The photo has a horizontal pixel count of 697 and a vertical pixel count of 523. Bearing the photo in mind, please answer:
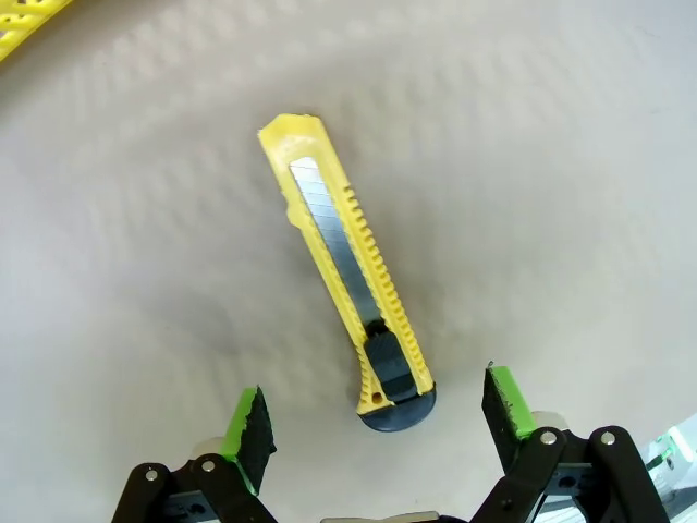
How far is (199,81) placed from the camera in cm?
13.0

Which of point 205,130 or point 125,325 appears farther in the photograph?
point 125,325

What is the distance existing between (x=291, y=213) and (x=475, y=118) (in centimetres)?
7.8

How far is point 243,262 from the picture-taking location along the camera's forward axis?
15.5cm

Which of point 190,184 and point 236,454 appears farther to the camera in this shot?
point 190,184

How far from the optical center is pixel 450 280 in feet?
0.522

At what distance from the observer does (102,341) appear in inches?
6.62

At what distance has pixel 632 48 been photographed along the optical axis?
123mm

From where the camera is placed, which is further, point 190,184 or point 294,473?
point 294,473

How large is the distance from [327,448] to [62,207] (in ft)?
0.578

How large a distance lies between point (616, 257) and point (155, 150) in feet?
0.687

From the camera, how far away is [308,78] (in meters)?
0.132

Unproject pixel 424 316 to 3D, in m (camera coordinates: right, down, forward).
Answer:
(0.033, 0.022, 0.165)

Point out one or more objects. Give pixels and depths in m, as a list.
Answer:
- knife [343, 267]: 0.148 m

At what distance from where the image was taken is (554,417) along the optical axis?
0.326 ft

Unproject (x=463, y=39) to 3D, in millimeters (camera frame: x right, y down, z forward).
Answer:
(44, -84, 126)

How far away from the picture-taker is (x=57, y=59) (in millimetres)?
121

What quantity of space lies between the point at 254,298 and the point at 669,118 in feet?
0.697
